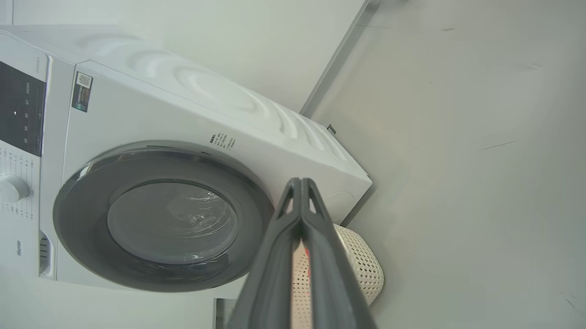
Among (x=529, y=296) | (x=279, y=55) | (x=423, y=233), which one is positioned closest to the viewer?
(x=529, y=296)

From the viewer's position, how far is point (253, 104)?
61.1 centimetres

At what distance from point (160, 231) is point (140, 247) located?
6.3 cm

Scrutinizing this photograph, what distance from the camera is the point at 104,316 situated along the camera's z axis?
0.94m

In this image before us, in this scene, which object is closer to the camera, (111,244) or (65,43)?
(65,43)

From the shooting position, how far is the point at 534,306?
28.5cm

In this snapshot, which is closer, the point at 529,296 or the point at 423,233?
the point at 529,296

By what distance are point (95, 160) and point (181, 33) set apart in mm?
670

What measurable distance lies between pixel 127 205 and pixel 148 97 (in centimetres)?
25.8

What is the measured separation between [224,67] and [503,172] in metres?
0.94

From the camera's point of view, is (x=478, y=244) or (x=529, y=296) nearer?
(x=529, y=296)

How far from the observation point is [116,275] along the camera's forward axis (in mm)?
545

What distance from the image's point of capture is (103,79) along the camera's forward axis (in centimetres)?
34.0

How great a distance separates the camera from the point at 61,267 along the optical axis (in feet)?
1.71

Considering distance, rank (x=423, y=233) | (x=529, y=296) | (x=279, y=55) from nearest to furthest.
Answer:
1. (x=529, y=296)
2. (x=423, y=233)
3. (x=279, y=55)

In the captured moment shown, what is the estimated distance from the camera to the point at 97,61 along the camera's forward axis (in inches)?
14.24

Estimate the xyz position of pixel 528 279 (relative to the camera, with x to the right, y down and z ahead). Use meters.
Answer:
(0.335, 0.136, 0.302)

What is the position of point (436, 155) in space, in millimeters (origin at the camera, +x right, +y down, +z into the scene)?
(327, -66, 508)

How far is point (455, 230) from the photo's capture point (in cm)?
41.6

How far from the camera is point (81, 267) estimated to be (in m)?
0.53

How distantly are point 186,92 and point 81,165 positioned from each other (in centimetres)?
23.3

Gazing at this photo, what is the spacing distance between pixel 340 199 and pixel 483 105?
1.200 ft

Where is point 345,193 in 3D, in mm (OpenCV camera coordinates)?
(132, 24, 564)
